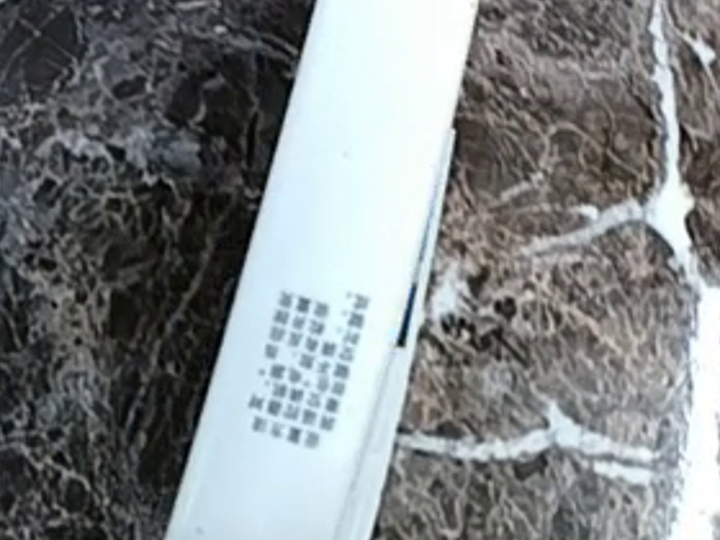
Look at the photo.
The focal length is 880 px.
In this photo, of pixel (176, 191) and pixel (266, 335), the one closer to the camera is pixel (266, 335).
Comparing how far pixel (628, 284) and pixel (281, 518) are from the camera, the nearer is pixel (281, 518).
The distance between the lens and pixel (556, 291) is 221 mm.
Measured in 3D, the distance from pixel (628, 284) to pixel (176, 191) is 121 mm.
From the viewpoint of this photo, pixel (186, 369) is 212 mm away.
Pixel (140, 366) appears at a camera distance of 212 mm.
